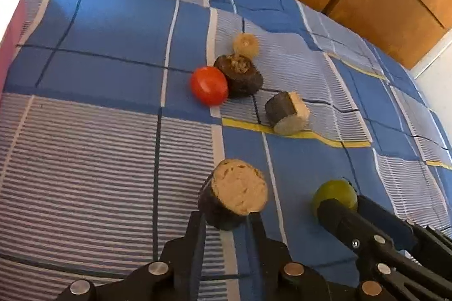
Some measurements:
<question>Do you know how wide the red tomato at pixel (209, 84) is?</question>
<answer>3.2 cm</answer>
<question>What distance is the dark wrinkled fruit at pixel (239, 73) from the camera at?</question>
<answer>19.5 cm</answer>
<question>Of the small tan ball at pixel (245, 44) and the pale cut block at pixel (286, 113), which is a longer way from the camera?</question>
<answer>The small tan ball</answer>
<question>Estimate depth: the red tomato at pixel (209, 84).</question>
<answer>17.9 cm</answer>
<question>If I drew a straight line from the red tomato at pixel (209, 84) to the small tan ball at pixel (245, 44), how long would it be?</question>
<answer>7.9 cm</answer>
